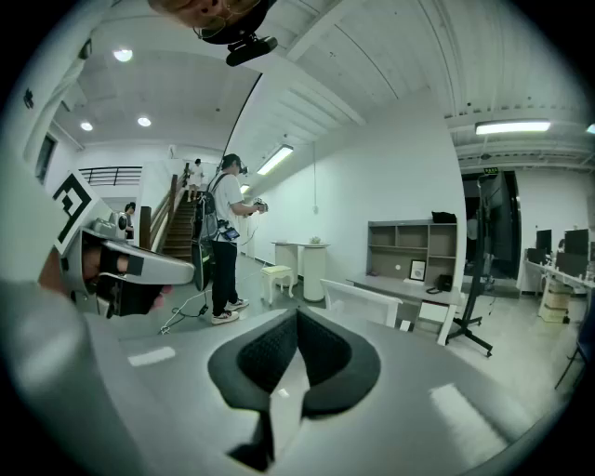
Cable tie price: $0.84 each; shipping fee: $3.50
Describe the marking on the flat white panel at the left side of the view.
A black-and-white square marker pattern
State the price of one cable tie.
One cable tie costs $0.84.
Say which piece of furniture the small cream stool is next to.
The cream stool is next to a small white table with a rounded side.
Who's farther from the camera here, the point at (x=419, y=235) or the desk at pixel (x=409, y=288)? Answer in a sentence.
I think the point at (x=419, y=235).
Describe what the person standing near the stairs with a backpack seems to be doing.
They seem to be operating or testing hand-held devices while wearing a headset and a backpack.
Checking: how far is the desk at pixel (x=409, y=288) from the point at (x=285, y=216), in m? Answer in a sentence.
I get 2.63 metres.
